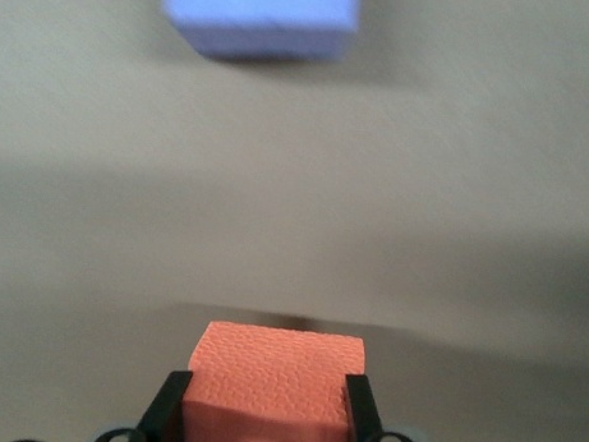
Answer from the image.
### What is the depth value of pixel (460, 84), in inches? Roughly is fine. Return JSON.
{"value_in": 9}

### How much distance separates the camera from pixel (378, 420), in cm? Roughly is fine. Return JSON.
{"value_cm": 13}

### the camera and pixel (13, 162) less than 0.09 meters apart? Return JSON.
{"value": false}

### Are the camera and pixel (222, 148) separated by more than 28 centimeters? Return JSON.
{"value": false}

